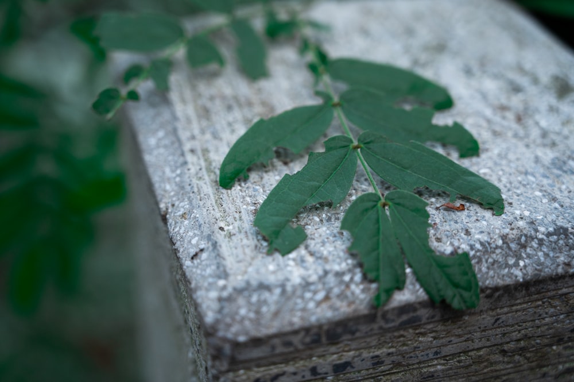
The green leaf at (426, 170) lies at roughly 23 centimetres from the camera.
Along the camera's viewing axis, the leaf stem at (346, 128) is 25 centimetres out.
The depth at point (364, 79) is 28 centimetres.
Along the camera's viewing axis, point (101, 42) is 28 centimetres out.
